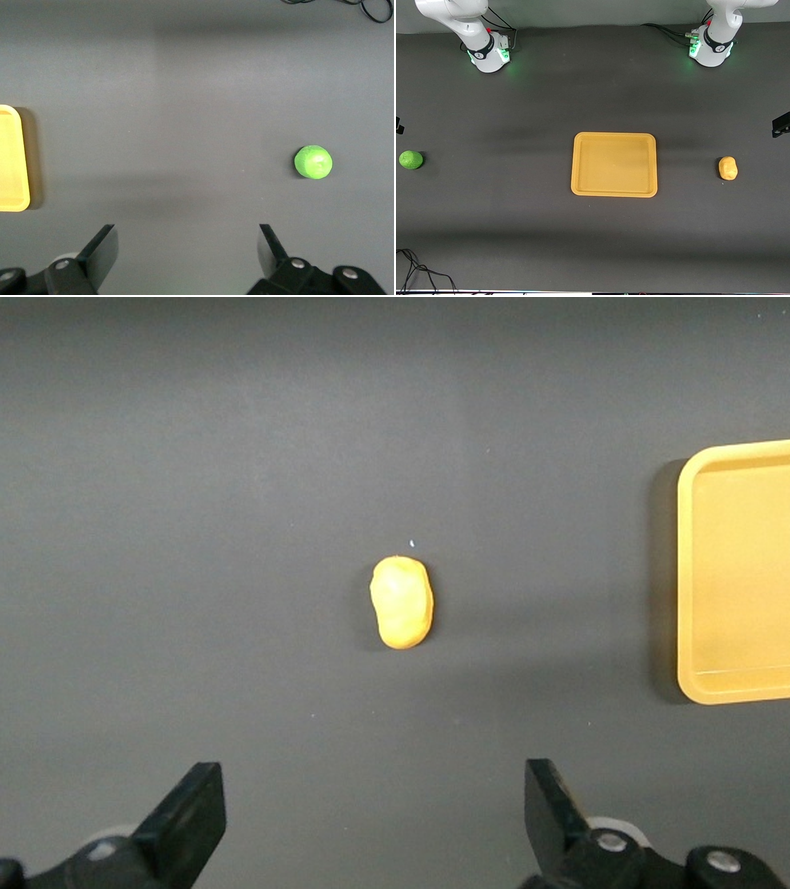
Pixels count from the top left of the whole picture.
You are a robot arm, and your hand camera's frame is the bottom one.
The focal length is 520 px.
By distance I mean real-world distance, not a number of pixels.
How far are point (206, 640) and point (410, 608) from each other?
0.233 metres

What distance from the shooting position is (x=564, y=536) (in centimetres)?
53.2

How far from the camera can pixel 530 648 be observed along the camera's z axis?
554mm

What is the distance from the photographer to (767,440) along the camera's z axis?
0.506 meters

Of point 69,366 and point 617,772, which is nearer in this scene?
point 69,366

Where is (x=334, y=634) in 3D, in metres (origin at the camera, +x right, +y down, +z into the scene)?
(-0.065, 0.045, 0.560)

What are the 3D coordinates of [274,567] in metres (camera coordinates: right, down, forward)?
(-0.127, -0.026, 0.549)

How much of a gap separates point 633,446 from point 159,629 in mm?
532

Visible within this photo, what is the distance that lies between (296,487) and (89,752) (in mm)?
388

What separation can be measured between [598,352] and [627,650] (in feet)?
1.008

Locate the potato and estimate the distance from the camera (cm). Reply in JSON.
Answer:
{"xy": [400, 602], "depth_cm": 49.6}

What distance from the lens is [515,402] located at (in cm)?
51.1

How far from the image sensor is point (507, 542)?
1.757 ft

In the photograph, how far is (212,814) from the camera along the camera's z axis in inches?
5.72

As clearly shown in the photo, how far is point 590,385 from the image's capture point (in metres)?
0.505

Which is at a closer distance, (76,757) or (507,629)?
(507,629)

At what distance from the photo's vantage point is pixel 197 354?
20.27 inches

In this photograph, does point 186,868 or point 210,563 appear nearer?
point 186,868
